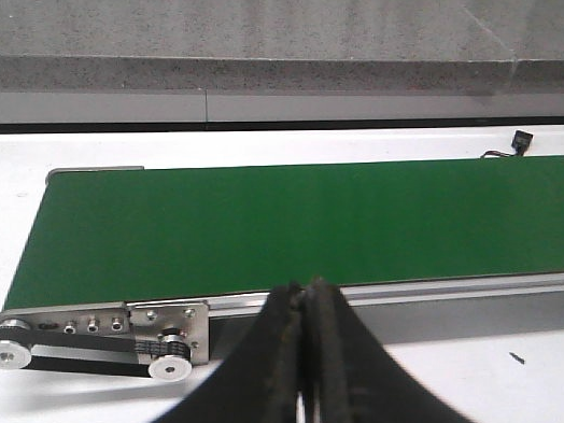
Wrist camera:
Checking the spot at pixel 277,311 against the spot at pixel 149,8, the farther from the camera turns out to be the spot at pixel 149,8.
As far as I can tell, the spot at pixel 285,354 is 8.3 cm from the camera.
From where the picture was taken, the spot at pixel 165,117 is about 65.0 cm away.
Checking the spot at pixel 335,336 against the spot at pixel 149,145, the farther from the camera turns out to be the spot at pixel 149,145.
The camera depth at the spot at pixel 338,81 is 63.3 cm.
